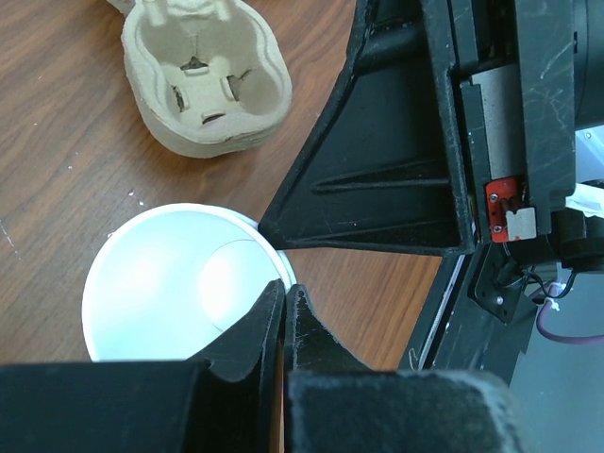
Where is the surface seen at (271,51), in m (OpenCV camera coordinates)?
(-0.027, -0.131, 0.268)

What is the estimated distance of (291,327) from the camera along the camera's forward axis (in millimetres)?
97

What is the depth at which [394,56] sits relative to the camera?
0.316 feet

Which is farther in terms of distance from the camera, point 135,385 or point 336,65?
point 336,65

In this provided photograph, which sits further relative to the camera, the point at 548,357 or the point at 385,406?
the point at 548,357

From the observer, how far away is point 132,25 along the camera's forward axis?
0.760 ft

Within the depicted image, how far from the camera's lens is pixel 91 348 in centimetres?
14.6

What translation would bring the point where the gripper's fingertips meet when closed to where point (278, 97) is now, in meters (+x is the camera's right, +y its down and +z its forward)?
(-0.013, -0.120, 0.119)

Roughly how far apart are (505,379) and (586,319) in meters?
0.191

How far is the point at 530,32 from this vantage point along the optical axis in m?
0.075

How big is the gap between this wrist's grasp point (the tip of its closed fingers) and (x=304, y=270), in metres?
0.190

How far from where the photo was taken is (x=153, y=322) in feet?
0.532

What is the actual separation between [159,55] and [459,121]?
245 millimetres

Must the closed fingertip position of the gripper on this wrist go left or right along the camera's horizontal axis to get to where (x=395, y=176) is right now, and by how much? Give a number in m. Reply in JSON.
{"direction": "right", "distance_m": 0.036}

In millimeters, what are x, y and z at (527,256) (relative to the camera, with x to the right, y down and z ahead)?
(255, 31, 425)

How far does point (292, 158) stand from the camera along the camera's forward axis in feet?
1.152

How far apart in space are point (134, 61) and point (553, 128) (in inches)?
9.21

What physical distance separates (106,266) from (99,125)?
7.13 inches

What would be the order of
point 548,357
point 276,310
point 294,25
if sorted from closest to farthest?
point 276,310, point 294,25, point 548,357

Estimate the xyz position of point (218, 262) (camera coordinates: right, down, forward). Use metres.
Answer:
(-0.042, 0.016, 0.173)

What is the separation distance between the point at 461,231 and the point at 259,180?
0.811 ft

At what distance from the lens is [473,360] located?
0.406 metres

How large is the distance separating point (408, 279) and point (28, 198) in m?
0.339

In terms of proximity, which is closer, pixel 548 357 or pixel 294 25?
pixel 294 25

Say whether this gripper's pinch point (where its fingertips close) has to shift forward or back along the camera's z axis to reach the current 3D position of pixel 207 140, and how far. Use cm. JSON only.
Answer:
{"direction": "forward", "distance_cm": 9.0}

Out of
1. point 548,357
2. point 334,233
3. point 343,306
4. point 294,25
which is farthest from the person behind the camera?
point 548,357

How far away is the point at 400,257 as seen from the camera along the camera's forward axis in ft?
1.281
